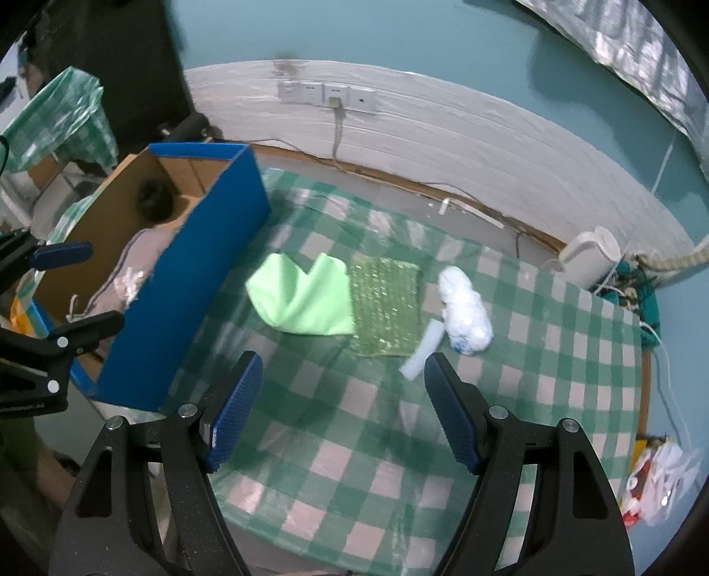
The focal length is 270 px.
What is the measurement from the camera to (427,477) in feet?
0.699

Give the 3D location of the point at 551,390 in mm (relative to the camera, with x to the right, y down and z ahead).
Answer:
(259, 128, 248)

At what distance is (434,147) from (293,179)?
560mm

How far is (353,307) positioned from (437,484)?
8.21 inches

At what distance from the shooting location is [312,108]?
0.759 m

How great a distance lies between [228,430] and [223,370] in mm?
198

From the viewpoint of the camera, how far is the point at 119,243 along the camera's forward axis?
1.062ft

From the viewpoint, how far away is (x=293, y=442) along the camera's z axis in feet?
0.748

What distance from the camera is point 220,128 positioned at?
0.970 meters

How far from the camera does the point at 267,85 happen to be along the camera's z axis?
725 mm

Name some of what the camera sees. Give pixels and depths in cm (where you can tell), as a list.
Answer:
- green-checked table [364,465]: 22.1 cm
- green bubble-wrap sheet [385,305]: 28.2 cm
- pale blue strip [422,349]
- white kettle [589,259]
- light green cloth [301,297]: 27.4 cm

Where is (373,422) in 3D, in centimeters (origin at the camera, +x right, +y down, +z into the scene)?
(3.0, 13.2, 24.4)

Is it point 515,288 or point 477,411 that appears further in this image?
point 515,288

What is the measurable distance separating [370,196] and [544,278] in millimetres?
676

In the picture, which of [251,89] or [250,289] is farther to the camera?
[251,89]

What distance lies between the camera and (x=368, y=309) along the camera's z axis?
281 mm

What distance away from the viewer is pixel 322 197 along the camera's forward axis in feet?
1.129

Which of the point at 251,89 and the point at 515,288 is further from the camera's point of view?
the point at 251,89
